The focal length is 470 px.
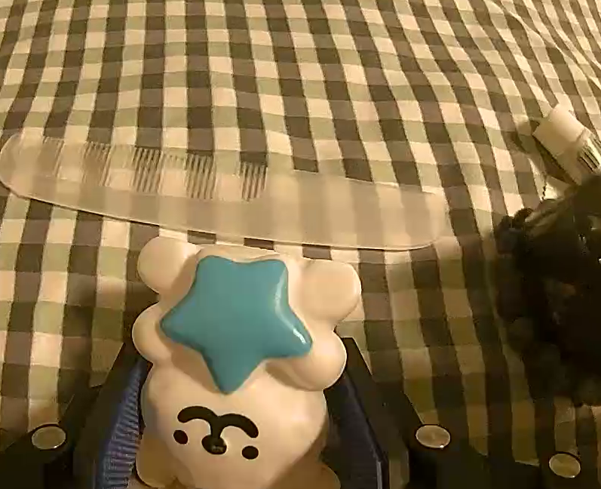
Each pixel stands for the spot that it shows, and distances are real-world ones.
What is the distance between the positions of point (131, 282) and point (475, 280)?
0.109 m

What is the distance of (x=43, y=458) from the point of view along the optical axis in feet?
0.208

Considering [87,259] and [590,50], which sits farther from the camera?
[590,50]

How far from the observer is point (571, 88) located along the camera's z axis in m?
0.196

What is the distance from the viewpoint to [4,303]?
0.389 ft

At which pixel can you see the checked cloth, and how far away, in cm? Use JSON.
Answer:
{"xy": [294, 17], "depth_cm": 19.0}

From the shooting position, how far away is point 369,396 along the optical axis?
90 millimetres

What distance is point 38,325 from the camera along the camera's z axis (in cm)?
11.8

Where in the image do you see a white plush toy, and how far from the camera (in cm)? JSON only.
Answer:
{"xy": [241, 379], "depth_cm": 8.5}

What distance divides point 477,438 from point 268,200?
3.93 inches

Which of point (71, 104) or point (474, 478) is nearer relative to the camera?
point (474, 478)

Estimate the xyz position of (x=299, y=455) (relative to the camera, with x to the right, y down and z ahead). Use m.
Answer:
(0.001, 0.043, 0.089)

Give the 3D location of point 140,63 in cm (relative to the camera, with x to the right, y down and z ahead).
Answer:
(-6.3, -7.3, 16.9)

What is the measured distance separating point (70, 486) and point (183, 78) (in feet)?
0.485

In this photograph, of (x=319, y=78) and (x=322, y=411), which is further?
(x=319, y=78)

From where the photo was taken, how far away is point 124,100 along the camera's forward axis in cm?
15.9

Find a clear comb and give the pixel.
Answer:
(211, 198)

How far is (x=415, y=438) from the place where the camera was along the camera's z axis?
0.265 ft

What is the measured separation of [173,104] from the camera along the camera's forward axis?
16.0 centimetres

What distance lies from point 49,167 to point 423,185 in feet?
0.427
